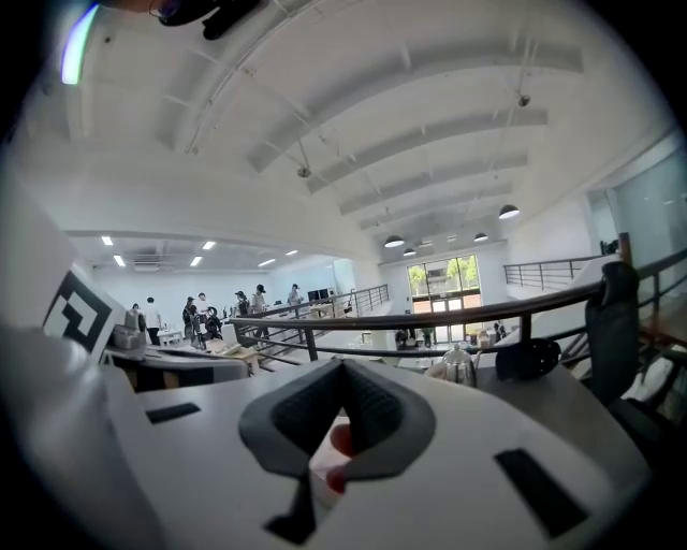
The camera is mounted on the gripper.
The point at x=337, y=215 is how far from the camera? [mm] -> about 4776 mm
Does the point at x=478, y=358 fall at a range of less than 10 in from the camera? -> no
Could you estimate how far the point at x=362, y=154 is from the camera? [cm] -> about 283.6 cm
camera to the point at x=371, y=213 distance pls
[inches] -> about 205.5 in
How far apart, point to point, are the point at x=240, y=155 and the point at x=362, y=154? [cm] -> about 227.3 cm
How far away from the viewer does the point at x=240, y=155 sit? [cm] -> about 201.2 cm
